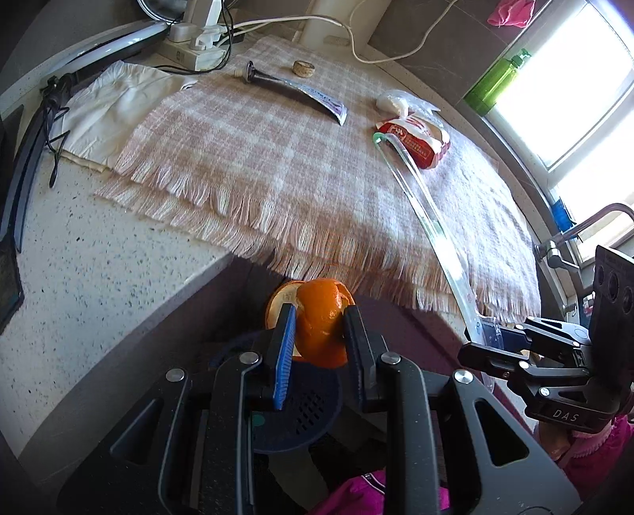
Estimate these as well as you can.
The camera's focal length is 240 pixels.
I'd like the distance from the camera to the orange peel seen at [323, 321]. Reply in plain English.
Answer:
Looking through the camera, the orange peel seen at [323, 321] is about 113 millimeters away.
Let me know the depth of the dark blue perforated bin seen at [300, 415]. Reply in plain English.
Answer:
The dark blue perforated bin seen at [300, 415] is at a depth of 425 millimeters.
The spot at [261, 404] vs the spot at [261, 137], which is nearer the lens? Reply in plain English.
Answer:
Comparing how far the spot at [261, 404] and the spot at [261, 137] are from the camera, the nearer is the spot at [261, 404].
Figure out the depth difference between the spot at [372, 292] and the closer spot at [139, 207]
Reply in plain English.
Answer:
The distance from the camera to the spot at [372, 292] minus the distance to the spot at [139, 207] comes out to 77 millimeters.
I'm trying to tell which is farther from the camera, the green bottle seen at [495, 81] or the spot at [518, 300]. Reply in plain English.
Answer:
Seen from the camera, of the green bottle seen at [495, 81] and the spot at [518, 300] the further one is the green bottle seen at [495, 81].
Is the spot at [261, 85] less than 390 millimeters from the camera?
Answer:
yes
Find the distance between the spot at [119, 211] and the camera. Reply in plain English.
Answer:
The spot at [119, 211] lies at roughly 140 millimeters from the camera.
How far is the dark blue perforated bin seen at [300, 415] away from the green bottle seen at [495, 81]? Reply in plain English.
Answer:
Going straight from the dark blue perforated bin seen at [300, 415] to the green bottle seen at [495, 81] covers 976 millimeters.
